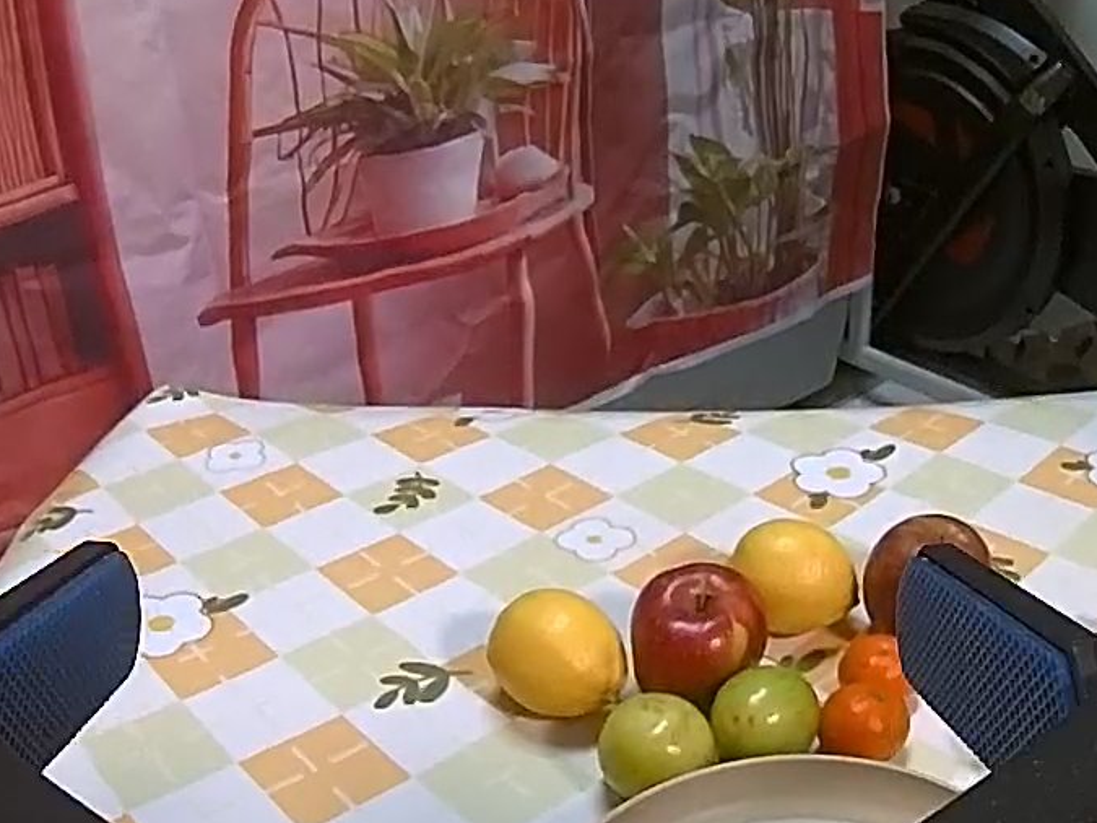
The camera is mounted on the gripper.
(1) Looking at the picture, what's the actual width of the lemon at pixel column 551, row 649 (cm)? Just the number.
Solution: 5.5
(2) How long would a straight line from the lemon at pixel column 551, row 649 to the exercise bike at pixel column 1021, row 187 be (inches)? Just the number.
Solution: 49.5
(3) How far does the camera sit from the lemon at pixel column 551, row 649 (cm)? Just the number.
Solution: 50.6
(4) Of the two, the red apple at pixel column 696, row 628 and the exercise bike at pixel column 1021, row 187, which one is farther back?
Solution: exercise bike
